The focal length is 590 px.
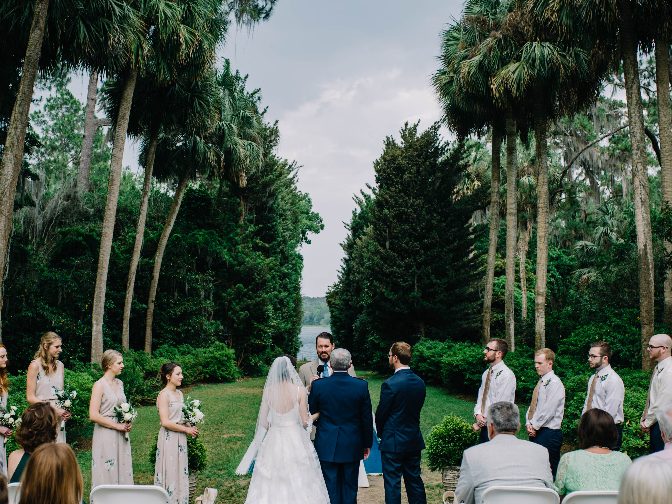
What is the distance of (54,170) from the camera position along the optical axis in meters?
40.7

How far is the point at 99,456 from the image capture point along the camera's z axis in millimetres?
6112

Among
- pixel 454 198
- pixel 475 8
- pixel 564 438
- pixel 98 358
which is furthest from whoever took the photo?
pixel 454 198

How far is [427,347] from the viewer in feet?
78.6

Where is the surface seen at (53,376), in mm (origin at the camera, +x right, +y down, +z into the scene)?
(-3322, 1461, 6750)

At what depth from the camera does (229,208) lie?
97.9 ft

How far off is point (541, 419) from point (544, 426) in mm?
104

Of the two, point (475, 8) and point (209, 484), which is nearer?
point (209, 484)

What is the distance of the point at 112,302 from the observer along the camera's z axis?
809 inches

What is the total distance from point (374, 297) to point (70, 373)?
16381 millimetres

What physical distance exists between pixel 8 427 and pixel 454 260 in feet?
74.1

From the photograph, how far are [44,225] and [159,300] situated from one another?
18.0 feet

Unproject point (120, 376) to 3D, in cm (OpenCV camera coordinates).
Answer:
(-580, 334, 1551)

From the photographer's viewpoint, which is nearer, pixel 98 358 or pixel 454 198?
pixel 98 358

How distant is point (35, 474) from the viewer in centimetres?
280

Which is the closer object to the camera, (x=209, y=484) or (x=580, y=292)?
(x=209, y=484)

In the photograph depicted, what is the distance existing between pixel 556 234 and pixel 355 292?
12.1 m

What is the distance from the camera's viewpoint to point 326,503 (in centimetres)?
577

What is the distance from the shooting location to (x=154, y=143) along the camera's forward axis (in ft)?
65.7

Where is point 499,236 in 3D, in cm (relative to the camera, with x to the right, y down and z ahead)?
(919, -85, 3374)

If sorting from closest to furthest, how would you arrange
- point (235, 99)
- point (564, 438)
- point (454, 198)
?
point (564, 438) → point (235, 99) → point (454, 198)

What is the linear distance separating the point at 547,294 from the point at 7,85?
2339 centimetres

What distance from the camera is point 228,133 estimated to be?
23.5 m
